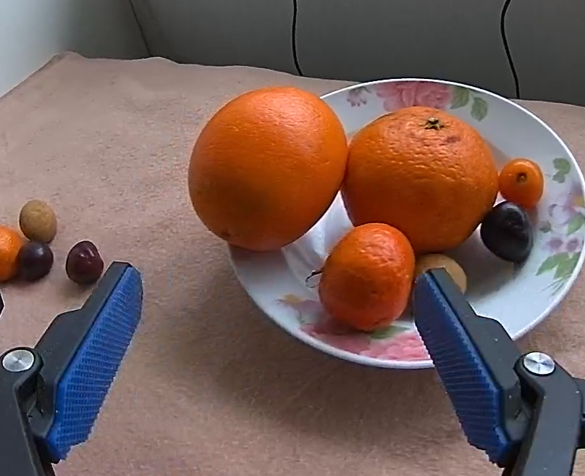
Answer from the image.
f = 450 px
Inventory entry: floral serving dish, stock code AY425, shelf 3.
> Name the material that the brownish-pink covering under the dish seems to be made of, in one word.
Fabric
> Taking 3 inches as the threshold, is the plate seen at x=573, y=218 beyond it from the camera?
Yes.
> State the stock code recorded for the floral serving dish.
The stock code recorded for the floral serving dish is AY425.
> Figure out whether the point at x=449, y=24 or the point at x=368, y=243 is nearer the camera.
The point at x=368, y=243.
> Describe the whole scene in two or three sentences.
A white dish with a floral pattern holds two big oranges along with several smaller round items in orange, brown and black. More small round items lie on the brownish-pink cloth to the left. Two blue-padded gripper fingers reach in from the bottom of the view.
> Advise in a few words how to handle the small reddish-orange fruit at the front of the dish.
Grip it gently to avoid bruising.
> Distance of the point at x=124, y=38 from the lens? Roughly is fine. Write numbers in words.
Twenty-two inches.
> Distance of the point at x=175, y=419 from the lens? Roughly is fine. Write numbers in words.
Seven inches.
